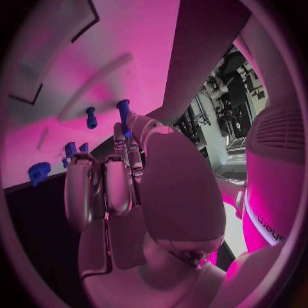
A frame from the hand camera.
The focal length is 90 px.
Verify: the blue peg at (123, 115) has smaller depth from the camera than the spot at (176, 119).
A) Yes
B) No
A) Yes
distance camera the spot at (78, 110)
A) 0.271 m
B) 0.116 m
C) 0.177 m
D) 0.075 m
D) 0.075 m
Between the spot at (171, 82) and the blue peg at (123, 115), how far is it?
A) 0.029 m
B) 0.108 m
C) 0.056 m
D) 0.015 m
B) 0.108 m
